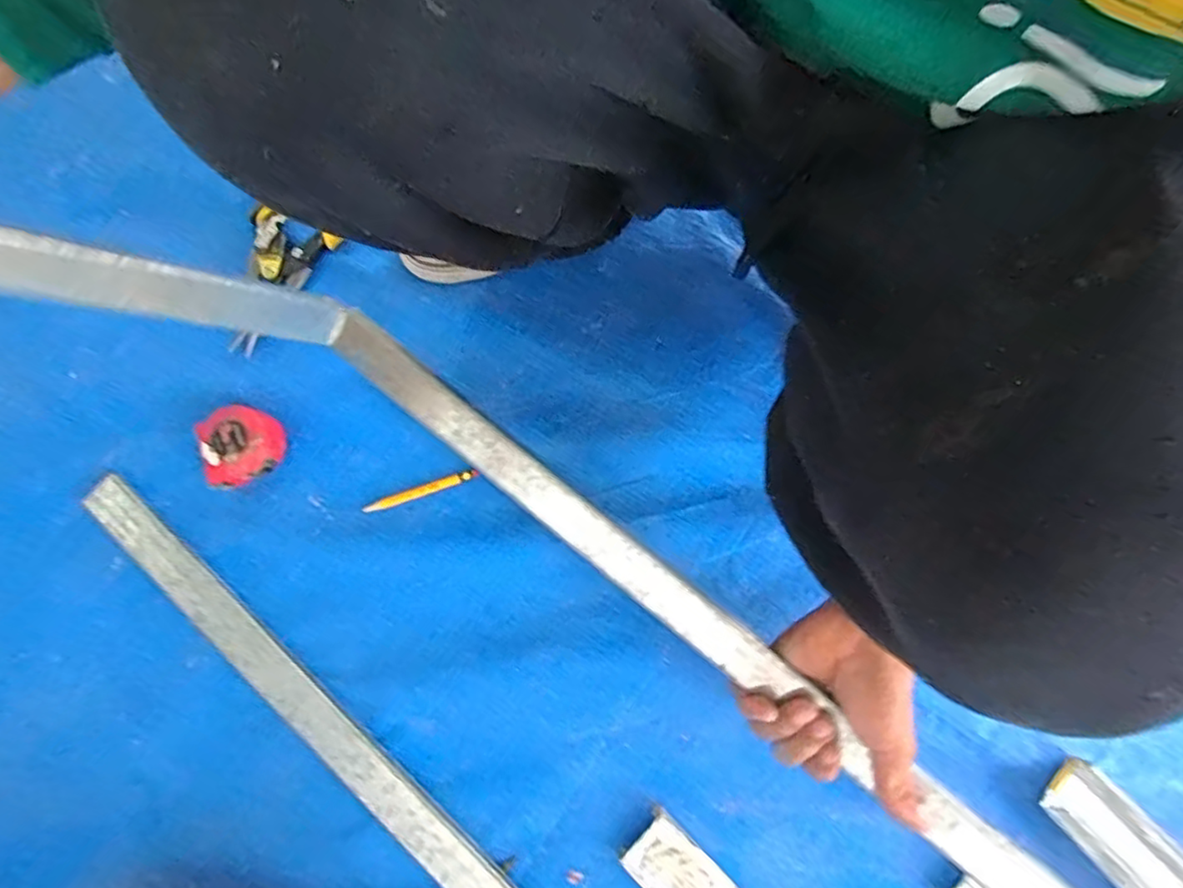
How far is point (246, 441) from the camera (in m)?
0.533
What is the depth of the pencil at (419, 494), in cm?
57.0
